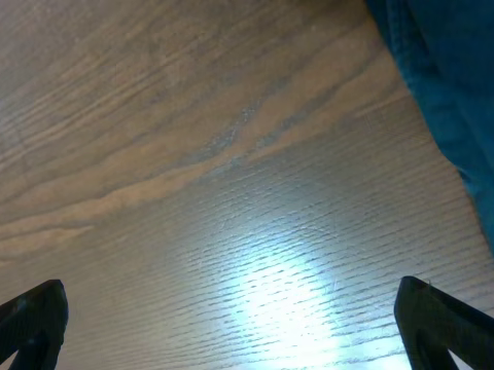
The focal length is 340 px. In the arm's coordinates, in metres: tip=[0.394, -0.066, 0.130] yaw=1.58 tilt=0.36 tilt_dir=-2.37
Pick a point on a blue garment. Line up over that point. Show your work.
Blue garment: at (474, 49)
Spot straight below the gripper: (281, 201)
Error right in the image ≈ 0.100 m
Error up in the image ≈ 0.090 m
Image right, in the arm's axes = (cos(yaw), sin(yaw)) = (cos(1.58), sin(1.58)) = (-0.009, 1.000)
Image up, in the arm's axes = (-sin(yaw), cos(yaw)) = (-1.000, -0.009)
Move = error right · image right + error up · image up = 0.100 · (-0.009, 1.000) + 0.090 · (-1.000, -0.009) = (-0.091, 0.099) m
New position = tip + move = (0.394, -0.066) + (-0.091, 0.099) = (0.303, 0.033) m
Length of the move = √((-0.091)² + 0.099²) = 0.134 m
Already lined up (within 0.02 m)? 0.134 ≥ 0.02, so no
